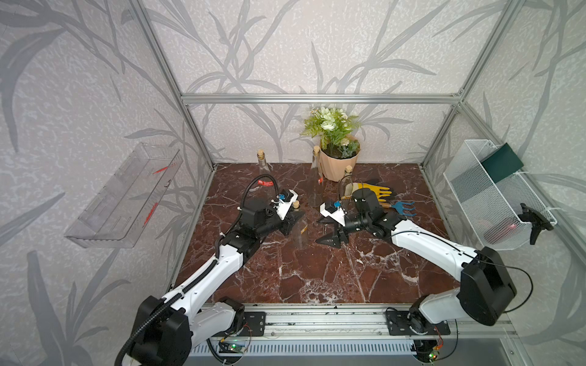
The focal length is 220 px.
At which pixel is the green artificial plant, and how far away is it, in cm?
(334, 127), 96.3 cm
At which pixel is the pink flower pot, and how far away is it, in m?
(333, 169), 1.057 m
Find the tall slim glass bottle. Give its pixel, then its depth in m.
(315, 181), 0.950 m
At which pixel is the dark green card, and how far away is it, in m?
(503, 162), 0.745 m
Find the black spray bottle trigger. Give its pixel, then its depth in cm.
(540, 222), 55.2 cm
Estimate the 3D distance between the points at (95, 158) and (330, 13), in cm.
83.3
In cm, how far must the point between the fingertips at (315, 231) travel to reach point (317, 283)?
23.0
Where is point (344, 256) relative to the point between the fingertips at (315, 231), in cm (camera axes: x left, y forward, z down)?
-12.0, 15.6, 13.6
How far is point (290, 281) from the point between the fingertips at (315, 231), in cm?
24.8
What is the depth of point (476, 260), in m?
0.462
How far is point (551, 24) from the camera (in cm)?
63.1
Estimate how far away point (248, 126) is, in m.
1.091
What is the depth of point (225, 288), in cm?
82.5
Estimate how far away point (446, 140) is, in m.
1.103
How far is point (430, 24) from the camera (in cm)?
77.6
